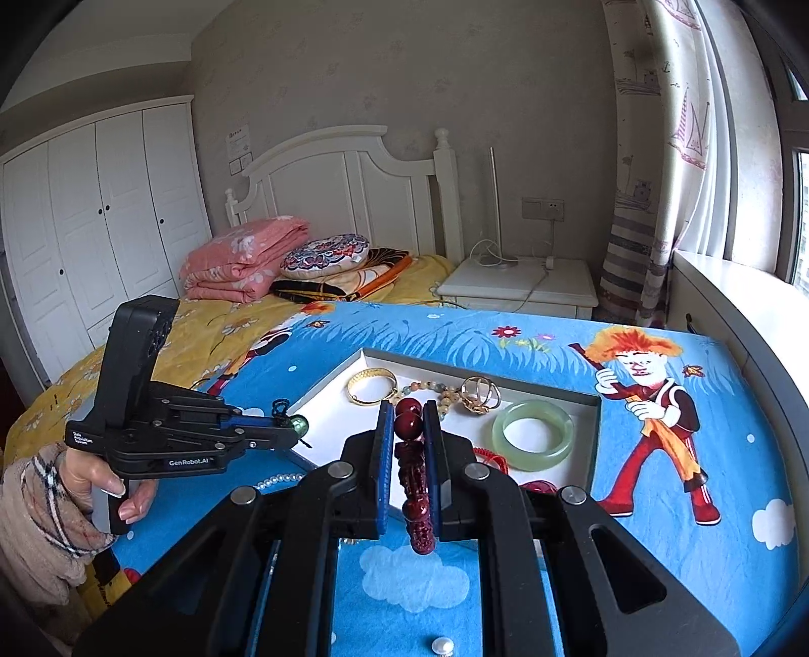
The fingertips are 140 millimetres off the table.
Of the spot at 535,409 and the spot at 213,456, the spot at 535,409 is lower.
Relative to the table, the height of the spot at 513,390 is 19 millimetres.
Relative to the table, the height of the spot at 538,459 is 20 millimetres.
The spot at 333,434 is 0 millimetres above the table.
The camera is 236 millimetres above the table.
